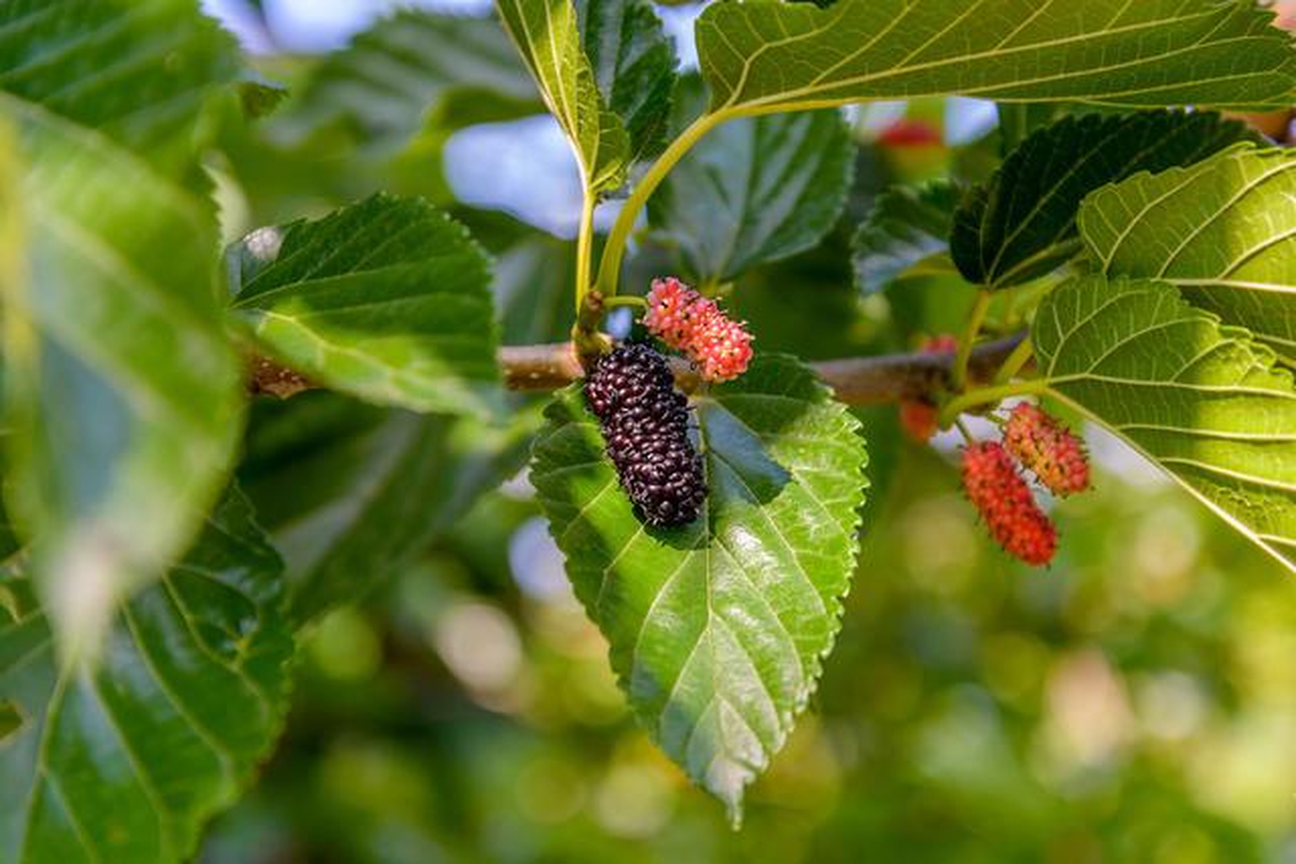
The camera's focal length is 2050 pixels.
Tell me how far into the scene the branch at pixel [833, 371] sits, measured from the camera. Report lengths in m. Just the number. 0.315
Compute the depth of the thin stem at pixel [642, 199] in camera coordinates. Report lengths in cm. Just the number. 27.9
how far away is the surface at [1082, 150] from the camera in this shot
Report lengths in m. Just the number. 0.295
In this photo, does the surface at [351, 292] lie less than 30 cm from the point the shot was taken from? Yes
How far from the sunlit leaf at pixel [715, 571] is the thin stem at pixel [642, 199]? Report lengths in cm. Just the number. 5.2
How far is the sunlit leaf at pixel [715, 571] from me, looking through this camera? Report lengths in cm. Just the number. 26.7
